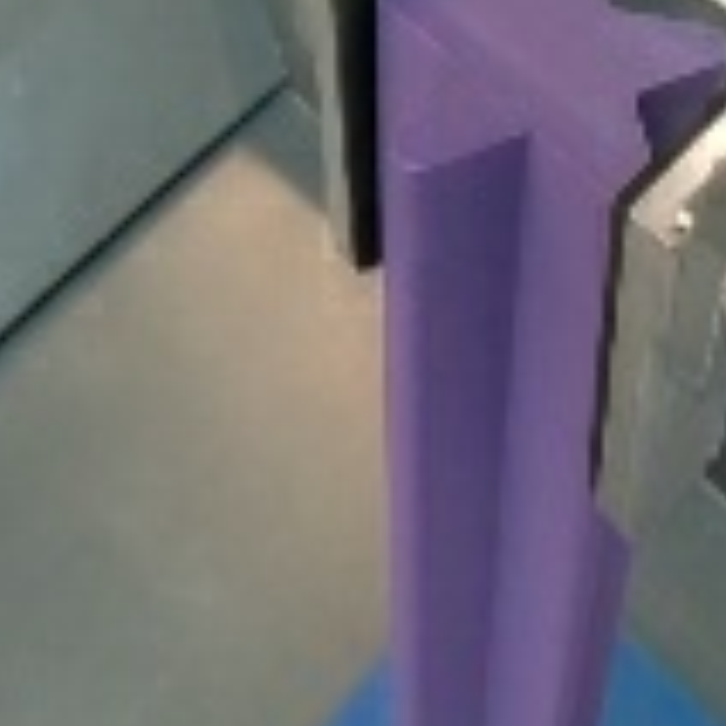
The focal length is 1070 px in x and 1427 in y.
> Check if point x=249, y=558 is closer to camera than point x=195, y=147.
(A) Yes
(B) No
(A)
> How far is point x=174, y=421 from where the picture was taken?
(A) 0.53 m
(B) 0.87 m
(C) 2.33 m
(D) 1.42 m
(A)
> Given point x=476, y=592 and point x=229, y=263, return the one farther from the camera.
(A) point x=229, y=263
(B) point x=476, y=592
(A)
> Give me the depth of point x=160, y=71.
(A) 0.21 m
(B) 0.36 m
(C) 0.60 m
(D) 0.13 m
(C)
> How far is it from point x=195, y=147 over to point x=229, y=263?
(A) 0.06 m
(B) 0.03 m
(A)
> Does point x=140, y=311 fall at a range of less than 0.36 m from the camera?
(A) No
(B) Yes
(A)
